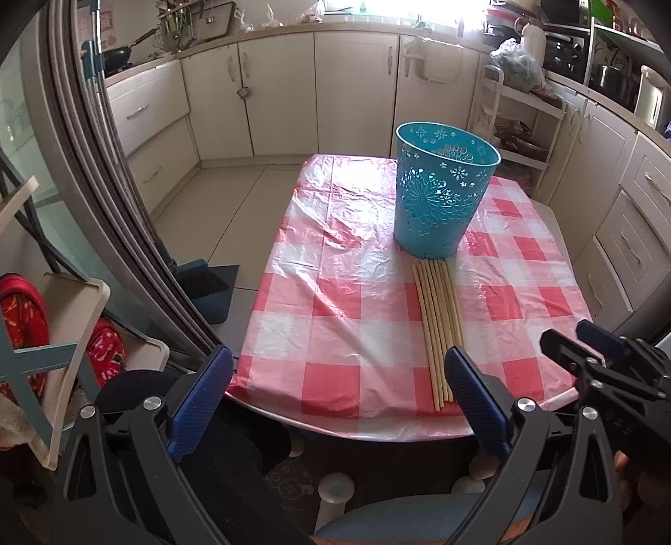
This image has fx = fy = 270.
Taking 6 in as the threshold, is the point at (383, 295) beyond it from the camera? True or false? true
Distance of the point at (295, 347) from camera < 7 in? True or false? false
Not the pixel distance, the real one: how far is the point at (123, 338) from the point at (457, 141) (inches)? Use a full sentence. The straight-line distance between the point at (123, 338) and the point at (457, 141) is 25 in.
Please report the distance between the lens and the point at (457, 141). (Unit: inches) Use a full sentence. Looking through the camera, the point at (457, 141) is about 12 in away.
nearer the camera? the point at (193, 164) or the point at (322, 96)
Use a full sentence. Measured from the camera, the closer of the point at (193, 164) and the point at (322, 96) is the point at (322, 96).
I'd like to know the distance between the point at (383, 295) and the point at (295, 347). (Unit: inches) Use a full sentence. The actual distance between the point at (383, 295) and the point at (295, 347) is close to 5 in.
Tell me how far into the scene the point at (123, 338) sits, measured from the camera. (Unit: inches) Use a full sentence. As far as I can tell, the point at (123, 338) is 14 in from the camera.
